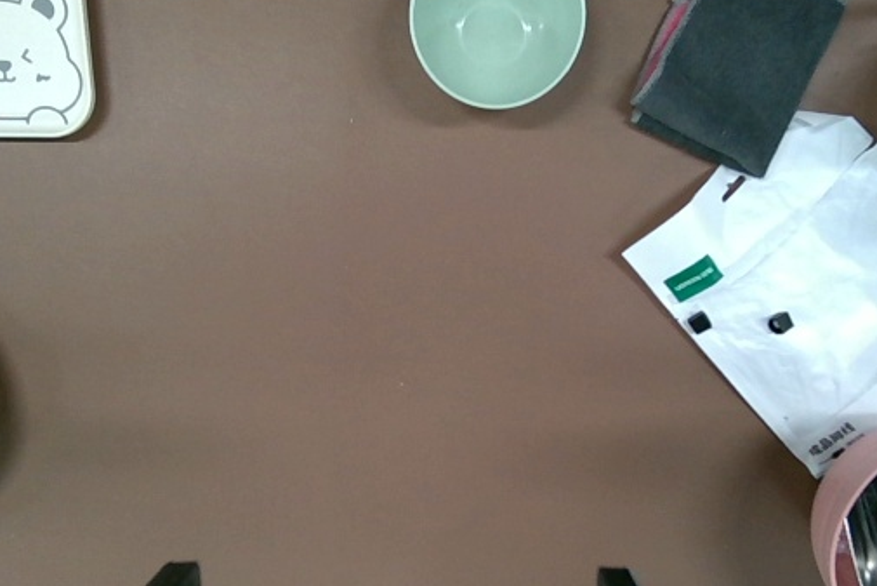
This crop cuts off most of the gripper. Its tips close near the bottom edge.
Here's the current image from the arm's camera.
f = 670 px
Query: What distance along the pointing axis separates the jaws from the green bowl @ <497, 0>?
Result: Approximately 35.6 cm.
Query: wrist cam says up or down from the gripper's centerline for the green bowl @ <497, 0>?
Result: Up.
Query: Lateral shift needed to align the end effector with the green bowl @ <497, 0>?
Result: Right: 4.9 cm.
